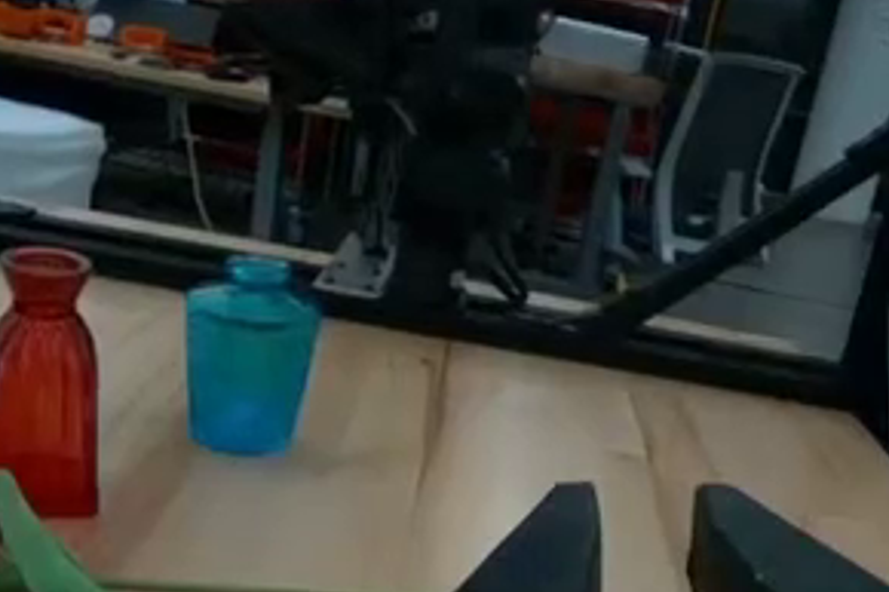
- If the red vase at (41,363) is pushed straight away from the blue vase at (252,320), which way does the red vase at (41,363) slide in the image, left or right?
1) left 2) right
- 1
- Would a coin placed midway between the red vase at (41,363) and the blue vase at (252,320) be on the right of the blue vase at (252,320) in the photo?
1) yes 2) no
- 2
